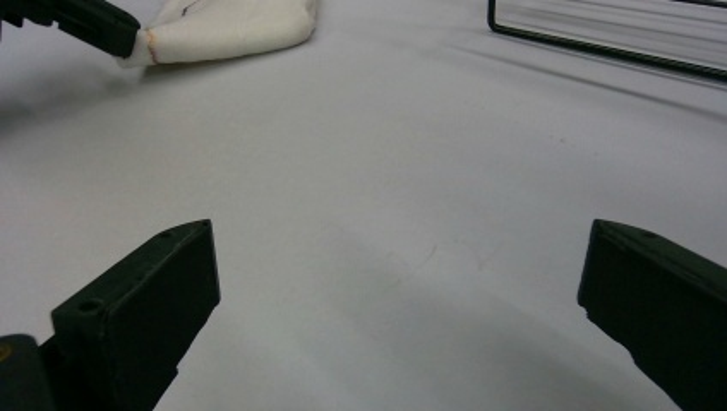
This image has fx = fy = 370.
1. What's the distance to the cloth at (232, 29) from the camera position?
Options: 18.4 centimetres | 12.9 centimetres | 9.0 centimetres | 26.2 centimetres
26.2 centimetres
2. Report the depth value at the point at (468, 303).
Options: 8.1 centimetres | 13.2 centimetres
13.2 centimetres
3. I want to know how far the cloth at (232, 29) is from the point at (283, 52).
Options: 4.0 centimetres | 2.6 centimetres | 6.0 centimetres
4.0 centimetres
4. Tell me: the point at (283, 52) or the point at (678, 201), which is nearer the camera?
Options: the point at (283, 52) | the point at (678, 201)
the point at (678, 201)
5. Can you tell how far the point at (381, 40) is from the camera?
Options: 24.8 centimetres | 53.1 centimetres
24.8 centimetres
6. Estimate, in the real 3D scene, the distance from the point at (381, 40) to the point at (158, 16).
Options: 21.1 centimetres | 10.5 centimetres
21.1 centimetres
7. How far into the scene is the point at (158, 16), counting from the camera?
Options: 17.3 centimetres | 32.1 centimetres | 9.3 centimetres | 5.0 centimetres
32.1 centimetres
